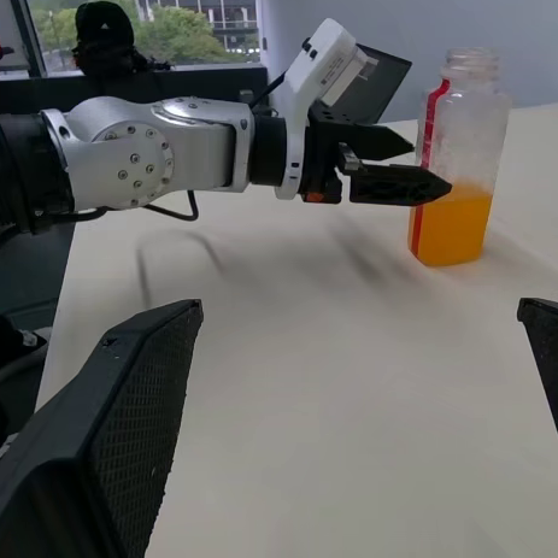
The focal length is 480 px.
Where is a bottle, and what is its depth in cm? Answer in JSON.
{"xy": [462, 127], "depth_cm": 32.7}
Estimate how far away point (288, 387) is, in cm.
27.6
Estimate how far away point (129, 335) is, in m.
0.076
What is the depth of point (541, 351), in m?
0.095
